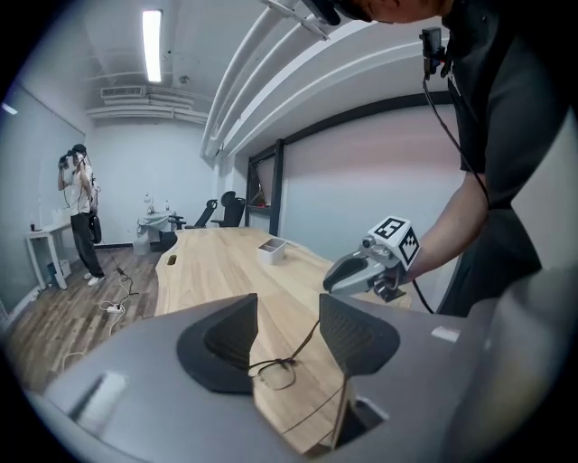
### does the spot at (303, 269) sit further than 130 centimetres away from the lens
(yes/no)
no

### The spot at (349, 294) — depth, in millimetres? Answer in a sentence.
Along the camera's viewing axis, the spot at (349, 294) is 203 millimetres out.

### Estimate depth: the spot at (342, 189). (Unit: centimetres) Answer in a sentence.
From the viewpoint of this photo, the spot at (342, 189) is 100.4 centimetres away.

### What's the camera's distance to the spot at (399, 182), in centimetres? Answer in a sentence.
In camera coordinates, the spot at (399, 182) has a depth of 66.5 centimetres.

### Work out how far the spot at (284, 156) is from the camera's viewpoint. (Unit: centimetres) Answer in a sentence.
The spot at (284, 156) sits 158.0 centimetres from the camera.

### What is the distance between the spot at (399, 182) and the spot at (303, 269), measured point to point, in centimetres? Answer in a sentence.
The Euclidean distance from the spot at (399, 182) to the spot at (303, 269) measures 77.1 centimetres.

